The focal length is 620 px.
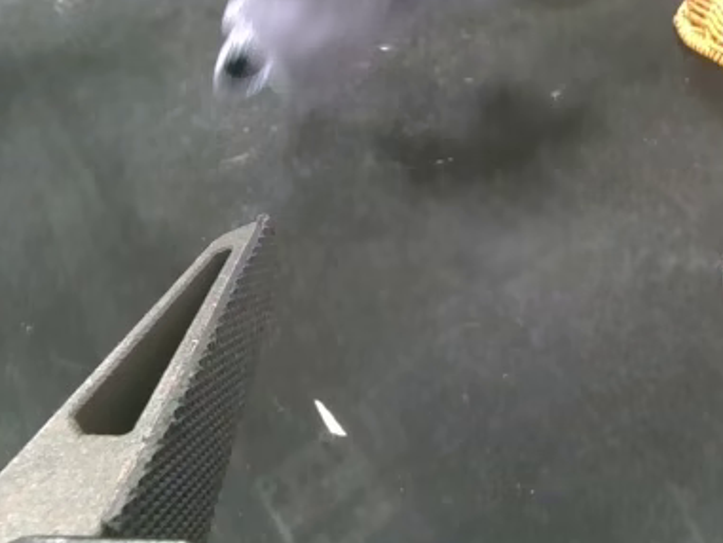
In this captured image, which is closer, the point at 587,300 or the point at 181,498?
the point at 181,498

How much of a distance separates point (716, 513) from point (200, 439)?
0.205 m

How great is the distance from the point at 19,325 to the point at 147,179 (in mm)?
106

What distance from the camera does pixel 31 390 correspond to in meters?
0.344

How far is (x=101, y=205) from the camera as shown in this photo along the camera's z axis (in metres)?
0.391

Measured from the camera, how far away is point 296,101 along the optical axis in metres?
0.387

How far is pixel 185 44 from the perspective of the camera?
44.4 cm

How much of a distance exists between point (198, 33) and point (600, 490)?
0.389 meters

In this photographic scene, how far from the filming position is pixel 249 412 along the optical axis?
299mm

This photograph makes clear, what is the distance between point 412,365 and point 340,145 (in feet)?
0.468

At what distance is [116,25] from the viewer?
0.476m

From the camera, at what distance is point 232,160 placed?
0.378m

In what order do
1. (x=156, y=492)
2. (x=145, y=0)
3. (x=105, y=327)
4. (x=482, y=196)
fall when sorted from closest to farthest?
(x=156, y=492), (x=482, y=196), (x=105, y=327), (x=145, y=0)

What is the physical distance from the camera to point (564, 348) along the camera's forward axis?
0.264 m

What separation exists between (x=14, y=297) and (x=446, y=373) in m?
0.254

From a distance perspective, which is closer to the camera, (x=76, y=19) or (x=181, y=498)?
(x=181, y=498)

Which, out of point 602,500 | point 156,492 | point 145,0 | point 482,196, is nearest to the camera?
point 156,492

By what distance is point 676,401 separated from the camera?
0.238 m

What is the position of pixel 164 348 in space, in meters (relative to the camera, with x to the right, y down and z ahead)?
(-0.032, 0.013, 0.108)

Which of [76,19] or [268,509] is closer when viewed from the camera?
[268,509]

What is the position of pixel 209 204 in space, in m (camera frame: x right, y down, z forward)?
(-0.084, -0.038, 0.368)

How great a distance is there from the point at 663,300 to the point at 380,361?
0.132 meters

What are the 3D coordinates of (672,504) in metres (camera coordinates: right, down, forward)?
(0.120, 0.090, 0.221)
